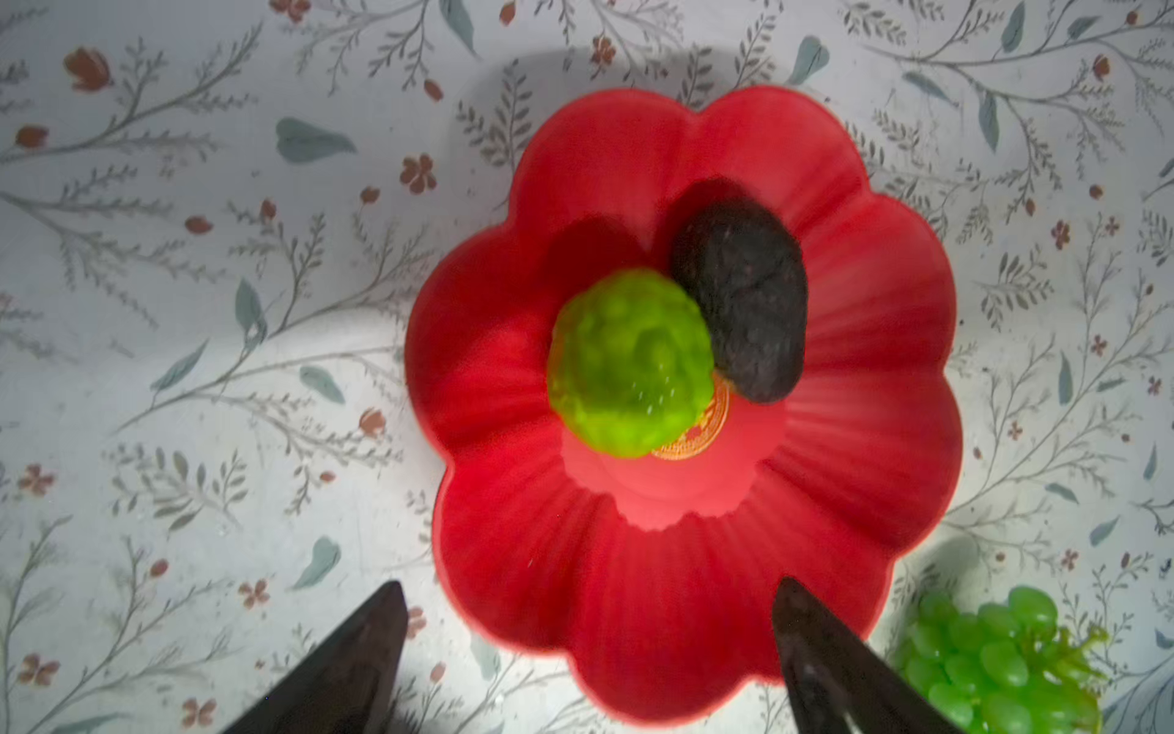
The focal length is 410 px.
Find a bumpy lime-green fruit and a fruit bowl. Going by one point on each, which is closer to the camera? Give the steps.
Bumpy lime-green fruit: at (630, 368), depth ≈ 14.2 cm
Fruit bowl: at (621, 564), depth ≈ 20.8 cm
Depths: 14.2 < 20.8
Closer to the camera: bumpy lime-green fruit
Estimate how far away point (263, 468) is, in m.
0.185
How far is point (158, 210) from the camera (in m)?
0.171
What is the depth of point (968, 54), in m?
0.249
